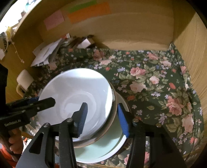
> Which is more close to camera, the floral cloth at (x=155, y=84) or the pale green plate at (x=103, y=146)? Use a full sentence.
The nearer to the camera, of the floral cloth at (x=155, y=84) and the pale green plate at (x=103, y=146), is the pale green plate.
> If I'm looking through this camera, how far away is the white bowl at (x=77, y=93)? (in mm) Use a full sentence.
Along the camera's viewing axis, the white bowl at (x=77, y=93) is 174mm out.
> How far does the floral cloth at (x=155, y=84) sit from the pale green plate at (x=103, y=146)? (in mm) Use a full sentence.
A string stretched from the pale green plate at (x=103, y=146) to the floral cloth at (x=155, y=84) would measure 221mm.
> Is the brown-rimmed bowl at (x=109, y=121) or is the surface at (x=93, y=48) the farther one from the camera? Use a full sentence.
For the brown-rimmed bowl at (x=109, y=121) versus the surface at (x=93, y=48), the deeper object is the surface at (x=93, y=48).
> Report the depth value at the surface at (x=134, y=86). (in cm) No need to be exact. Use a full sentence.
The camera sees the surface at (x=134, y=86) at a depth of 22cm.
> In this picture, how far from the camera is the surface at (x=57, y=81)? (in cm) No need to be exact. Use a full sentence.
The surface at (x=57, y=81) has a depth from the camera of 16cm.
